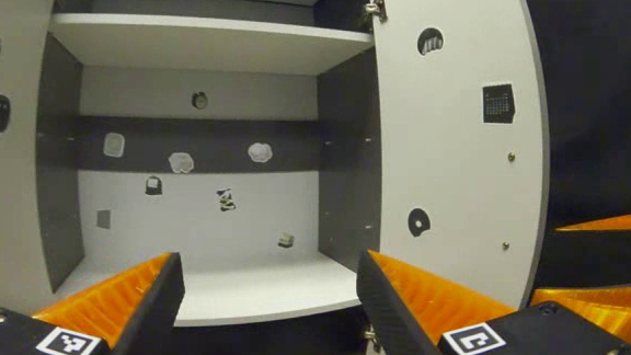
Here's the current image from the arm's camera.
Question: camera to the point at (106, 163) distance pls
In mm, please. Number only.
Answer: 622

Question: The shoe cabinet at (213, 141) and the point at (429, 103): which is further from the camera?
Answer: shoe cabinet at (213, 141)

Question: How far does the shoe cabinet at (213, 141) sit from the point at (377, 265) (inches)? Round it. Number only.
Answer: 24

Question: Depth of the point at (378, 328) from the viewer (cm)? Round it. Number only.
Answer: 13

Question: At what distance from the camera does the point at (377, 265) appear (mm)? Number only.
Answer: 150

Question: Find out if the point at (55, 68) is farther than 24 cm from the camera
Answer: Yes

